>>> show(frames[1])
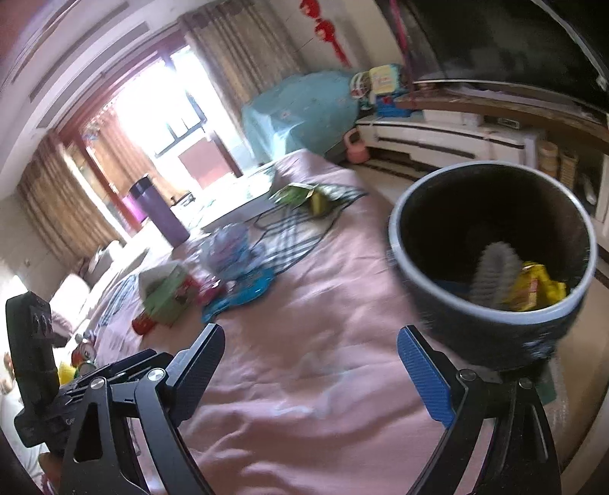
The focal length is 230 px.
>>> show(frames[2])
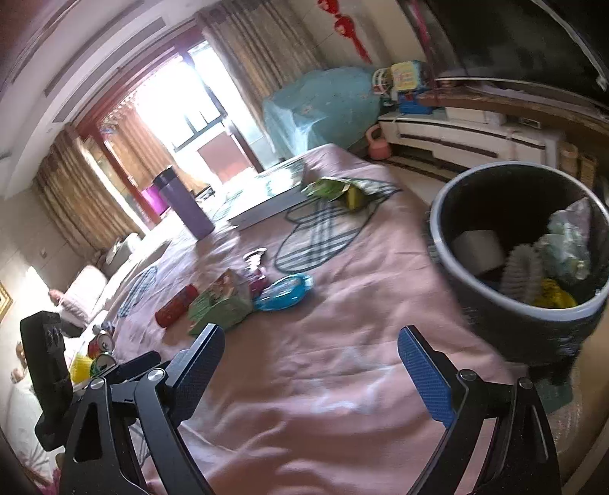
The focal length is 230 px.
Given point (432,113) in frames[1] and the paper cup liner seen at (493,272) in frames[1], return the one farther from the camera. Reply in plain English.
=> Of the pair point (432,113) in frames[1] and the paper cup liner seen at (493,272) in frames[1], the one farther out is point (432,113) in frames[1].
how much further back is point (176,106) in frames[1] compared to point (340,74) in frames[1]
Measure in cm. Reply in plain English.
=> Subtracting the depth of point (340,74) in frames[1] from that of point (176,106) in frames[1] gives 129.3 centimeters.
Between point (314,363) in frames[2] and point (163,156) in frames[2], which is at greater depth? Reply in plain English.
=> Of point (314,363) in frames[2] and point (163,156) in frames[2], the one farther from the camera is point (163,156) in frames[2].
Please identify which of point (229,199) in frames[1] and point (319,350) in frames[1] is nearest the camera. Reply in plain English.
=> Comparing point (229,199) in frames[1] with point (319,350) in frames[1], the nearer to the camera is point (319,350) in frames[1].
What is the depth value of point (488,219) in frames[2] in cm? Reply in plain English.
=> The image puts point (488,219) in frames[2] at a depth of 22.0 centimeters.
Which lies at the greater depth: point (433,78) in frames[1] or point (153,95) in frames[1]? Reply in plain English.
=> Checking point (433,78) in frames[1] against point (153,95) in frames[1], the farther from the camera turns out to be point (153,95) in frames[1].
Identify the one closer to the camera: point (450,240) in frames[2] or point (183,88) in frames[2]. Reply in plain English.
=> Out of point (450,240) in frames[2] and point (183,88) in frames[2], closest to the camera is point (450,240) in frames[2].
